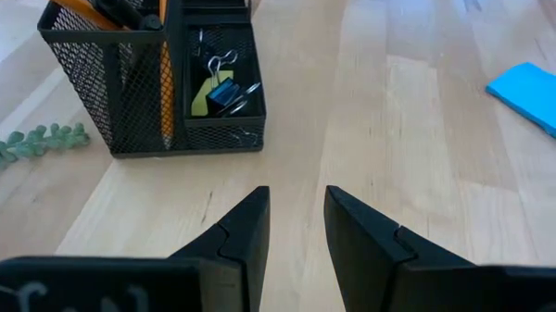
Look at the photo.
horizontal and vertical fingertip correction for the yellow block located at x=200, y=97 (cm):
left 5.5, then up 1.7
the yellow block located at x=200, y=97 forward separation from the jaw tips along the approach axis (cm):
11.8
